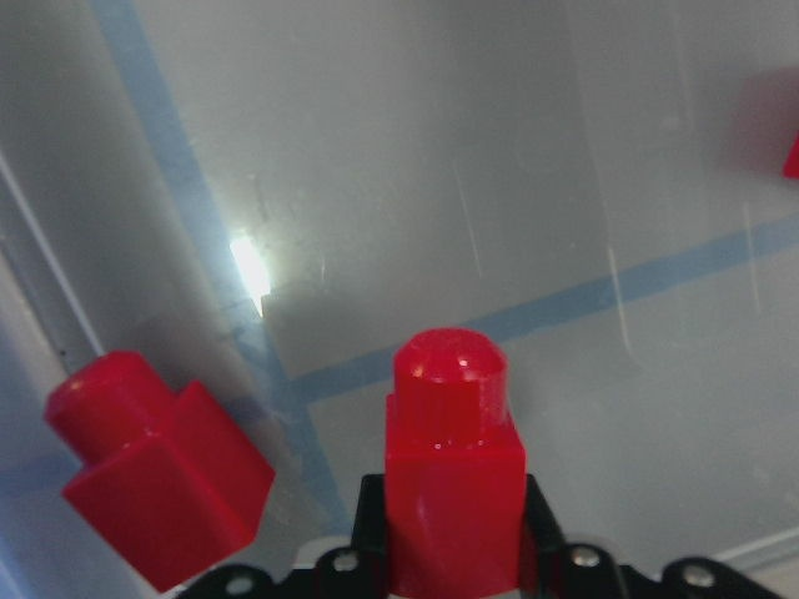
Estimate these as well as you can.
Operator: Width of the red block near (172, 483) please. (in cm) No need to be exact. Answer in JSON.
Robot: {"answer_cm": 6}
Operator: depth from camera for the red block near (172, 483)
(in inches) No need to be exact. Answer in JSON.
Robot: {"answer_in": 5}
